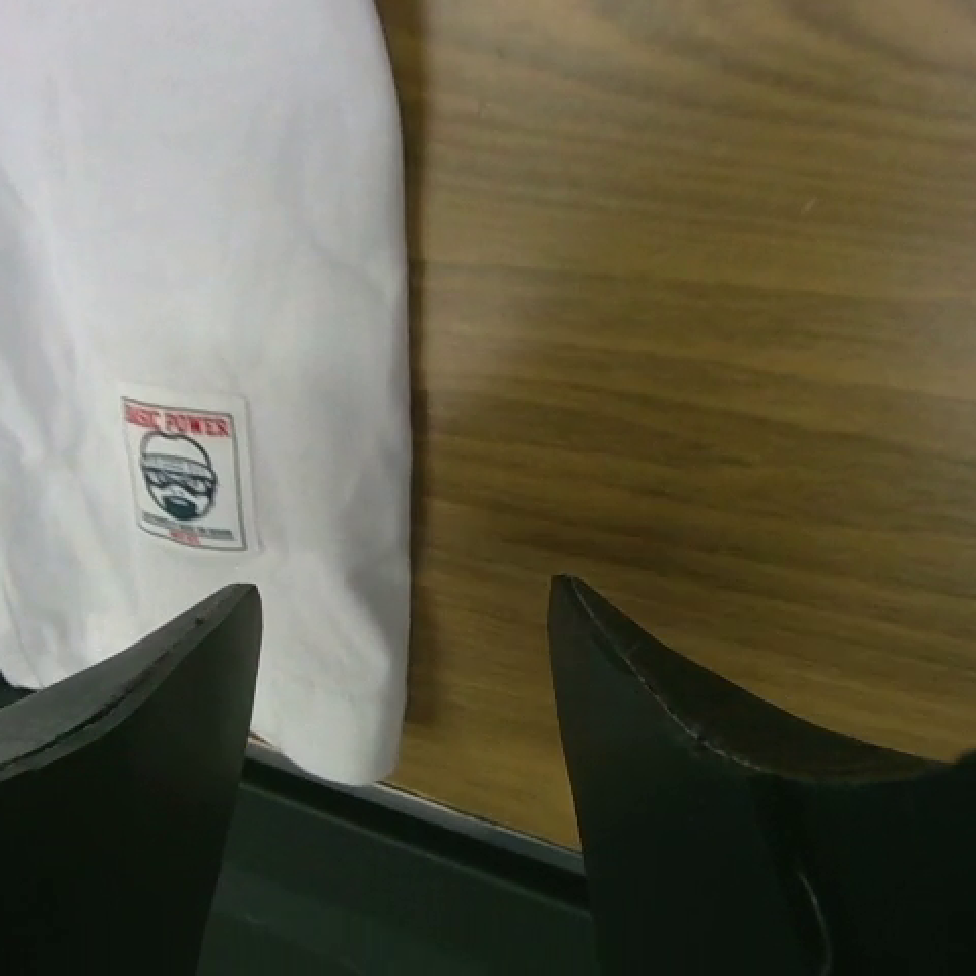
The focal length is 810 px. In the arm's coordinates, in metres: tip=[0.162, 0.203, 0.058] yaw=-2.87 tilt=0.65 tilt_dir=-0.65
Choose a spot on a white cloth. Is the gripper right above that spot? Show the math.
White cloth: pixel (94, 371)
Going straight down, the gripper lands at: (467, 533)
Offset right in the image: about -0.093 m
Offset up in the image: about 0.030 m
Image right, in the arm's axes = (cos(yaw), sin(yaw)) = (cos(-2.87), sin(-2.87)) = (-0.963, -0.268)
Image up, in the arm's axes = (-sin(yaw), cos(yaw)) = (0.268, -0.963)
Move = offset right * image right + offset up * image up = -0.093 * (-0.963, -0.268) + 0.030 * (0.268, -0.963) = (0.098, -0.004) m
Goal = tip + move = (0.162, 0.203) + (0.098, -0.004) = (0.260, 0.199) m
Length of the move = sqrt(0.098^2 + (-0.004)^2) = 0.098 m
Lined up (within 0.02 m)? 0.098 >= 0.02, so no
